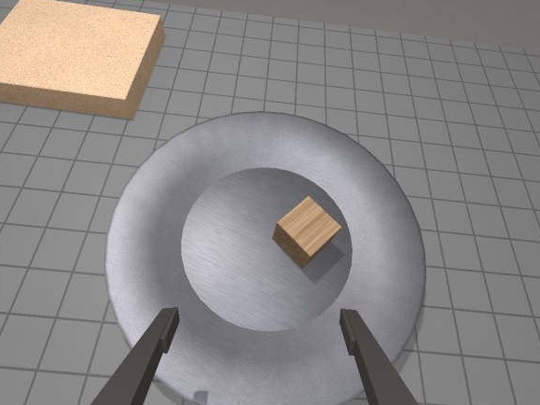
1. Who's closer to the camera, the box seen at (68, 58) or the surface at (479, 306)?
surface at (479, 306)
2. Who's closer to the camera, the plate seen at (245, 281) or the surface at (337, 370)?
surface at (337, 370)
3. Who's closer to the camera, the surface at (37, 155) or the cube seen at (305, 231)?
cube seen at (305, 231)
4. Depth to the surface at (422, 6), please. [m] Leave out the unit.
2.128
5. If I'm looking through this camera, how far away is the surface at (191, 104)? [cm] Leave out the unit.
35.6
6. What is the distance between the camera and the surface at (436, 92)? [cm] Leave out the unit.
40.2
